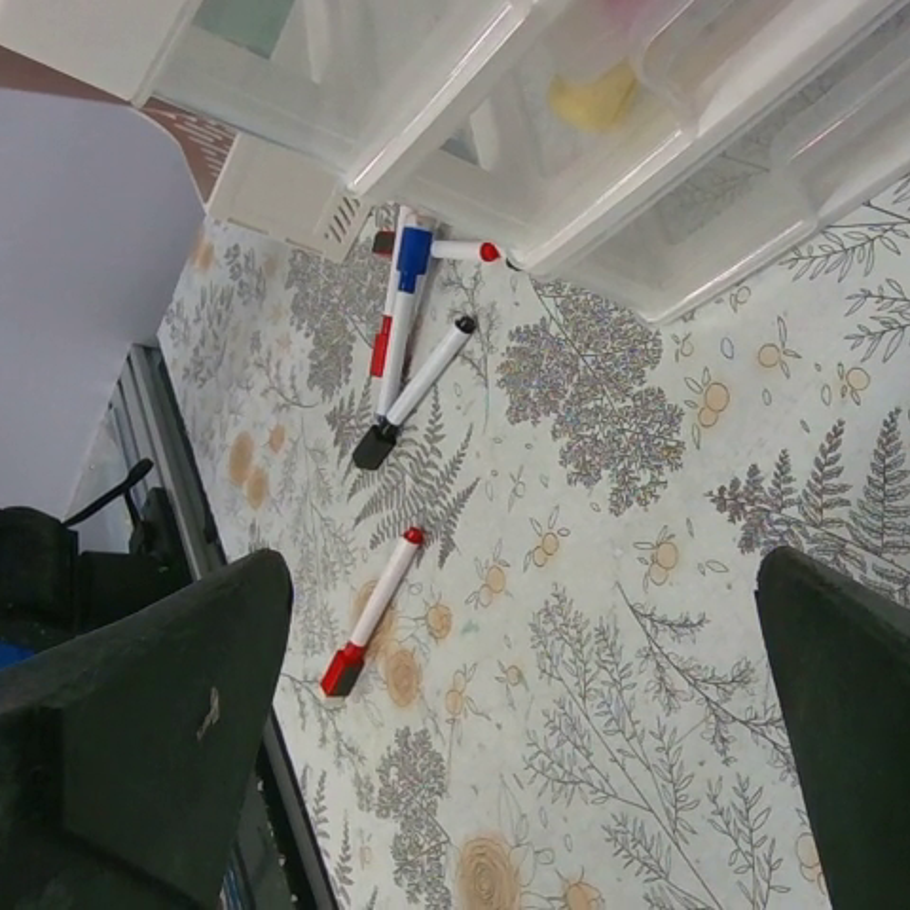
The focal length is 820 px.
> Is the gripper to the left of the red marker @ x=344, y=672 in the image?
No
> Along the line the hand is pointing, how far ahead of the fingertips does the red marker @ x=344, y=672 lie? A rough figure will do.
The along-axis distance from the fingertips to the red marker @ x=344, y=672 works out to 110 millimeters.
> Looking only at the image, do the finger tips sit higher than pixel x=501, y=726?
Yes.
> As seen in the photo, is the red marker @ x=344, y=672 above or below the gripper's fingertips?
In the photo, the red marker @ x=344, y=672 is below the gripper's fingertips.
